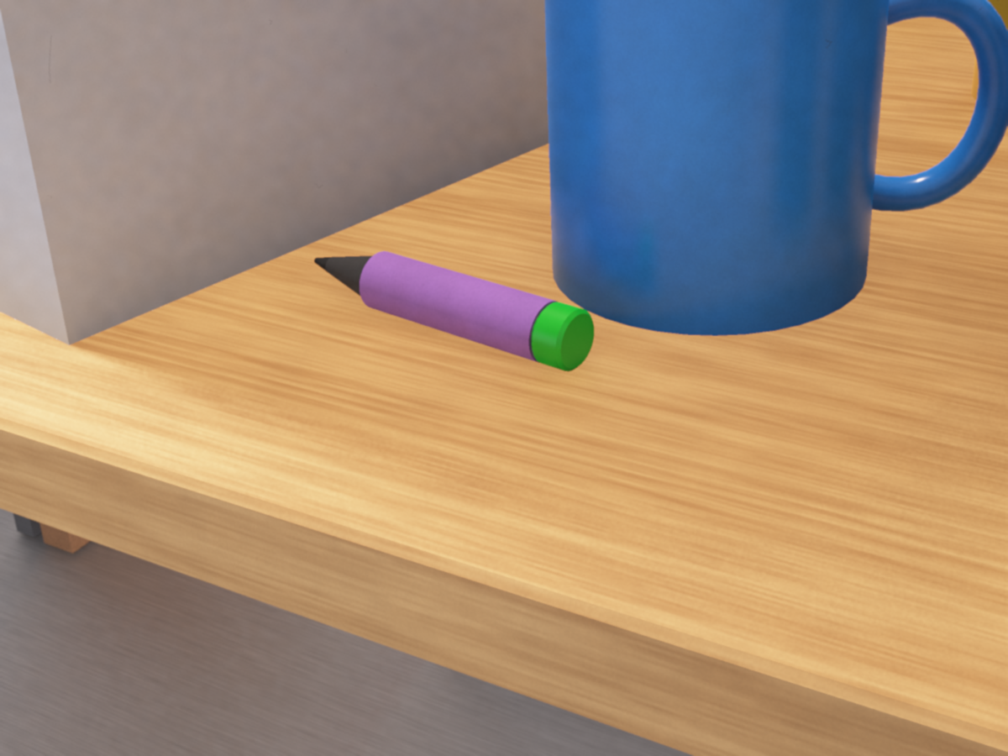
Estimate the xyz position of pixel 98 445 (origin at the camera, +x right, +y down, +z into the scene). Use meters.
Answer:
(-0.098, 0.016, 0.353)

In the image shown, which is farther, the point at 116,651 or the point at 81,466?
the point at 116,651

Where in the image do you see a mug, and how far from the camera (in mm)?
(736,153), 367 mm

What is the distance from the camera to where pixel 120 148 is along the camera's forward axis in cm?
39.7

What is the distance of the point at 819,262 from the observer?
1.276ft

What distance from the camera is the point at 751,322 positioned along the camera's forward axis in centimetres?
39.0

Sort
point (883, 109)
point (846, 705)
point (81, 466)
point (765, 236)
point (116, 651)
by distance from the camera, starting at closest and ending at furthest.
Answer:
point (846, 705) < point (81, 466) < point (765, 236) < point (883, 109) < point (116, 651)

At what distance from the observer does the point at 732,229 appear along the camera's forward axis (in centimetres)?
37.7

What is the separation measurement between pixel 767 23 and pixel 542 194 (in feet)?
0.487

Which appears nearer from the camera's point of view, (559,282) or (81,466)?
(81,466)

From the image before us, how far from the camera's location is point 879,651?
0.895ft

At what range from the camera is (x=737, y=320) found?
389 millimetres

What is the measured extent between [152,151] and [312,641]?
1382 millimetres

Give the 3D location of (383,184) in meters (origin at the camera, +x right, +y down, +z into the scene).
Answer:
(-0.039, -0.063, 0.477)

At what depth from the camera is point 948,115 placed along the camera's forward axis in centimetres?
54.4

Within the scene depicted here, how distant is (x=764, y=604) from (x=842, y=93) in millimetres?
147

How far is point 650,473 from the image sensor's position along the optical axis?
33.2cm

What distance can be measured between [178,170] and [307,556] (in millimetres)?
141
